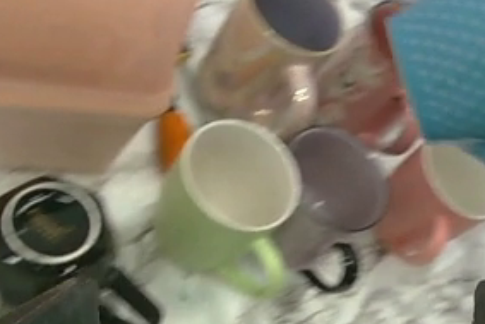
Question: If a vertical line is drawn on the image halfway between the purple-lined mug @ (341, 203) and the light green mug @ (232, 186), is the light green mug @ (232, 186) to its left or right?
(A) left
(B) right
Answer: A

Question: If a spotlight sweeping sideways lit the light green mug @ (232, 186) first and then the pink mug @ (444, 192), which way was it moving, left or right?
(A) left
(B) right
Answer: B

Question: If each half of the frame held a separate inventory, which half's inventory, left or right, would contain the pink mug @ (444, 192)?
(A) left
(B) right
Answer: B

Question: Which side edge, left or right, could the purple-lined mug @ (341, 203) reach with the shorter sideways trip?
(A) right
(B) left
Answer: A

